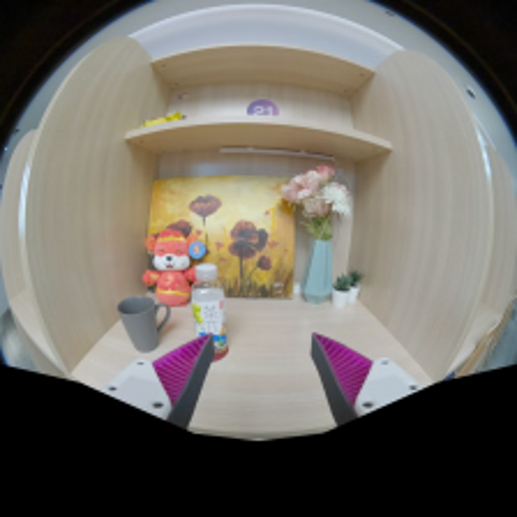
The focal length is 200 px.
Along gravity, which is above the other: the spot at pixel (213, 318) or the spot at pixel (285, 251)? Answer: spot at pixel (285, 251)
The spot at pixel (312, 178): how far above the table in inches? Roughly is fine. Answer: 15
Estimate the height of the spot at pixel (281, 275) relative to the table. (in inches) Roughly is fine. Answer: 3
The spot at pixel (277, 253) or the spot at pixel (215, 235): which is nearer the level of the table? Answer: spot at pixel (277, 253)
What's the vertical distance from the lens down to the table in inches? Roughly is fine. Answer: 11
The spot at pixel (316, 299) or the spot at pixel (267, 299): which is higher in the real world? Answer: spot at pixel (316, 299)
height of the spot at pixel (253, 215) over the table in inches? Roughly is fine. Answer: 11
